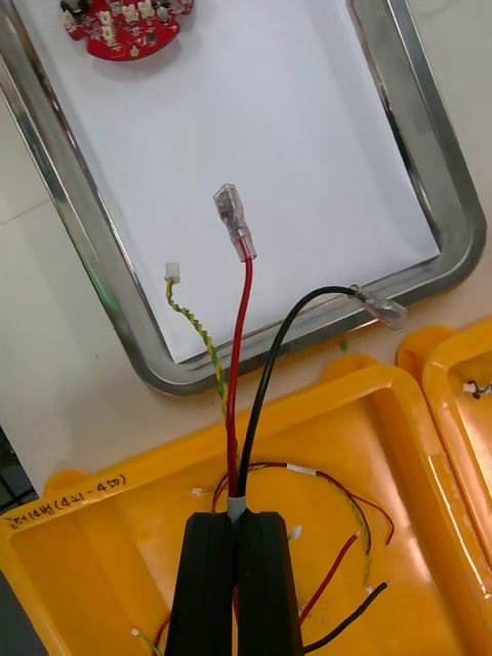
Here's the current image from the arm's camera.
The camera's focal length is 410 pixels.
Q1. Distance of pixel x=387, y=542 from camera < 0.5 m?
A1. yep

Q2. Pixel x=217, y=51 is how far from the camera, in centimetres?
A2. I'd say 28.0 cm.

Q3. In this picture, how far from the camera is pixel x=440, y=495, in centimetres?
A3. Looks like 25.6 cm.

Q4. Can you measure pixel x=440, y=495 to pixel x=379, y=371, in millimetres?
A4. Around 92 mm, point to point.

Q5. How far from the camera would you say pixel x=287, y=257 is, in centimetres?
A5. 29.9 cm from the camera.

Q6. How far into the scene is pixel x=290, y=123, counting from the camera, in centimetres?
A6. That's 28.5 cm.

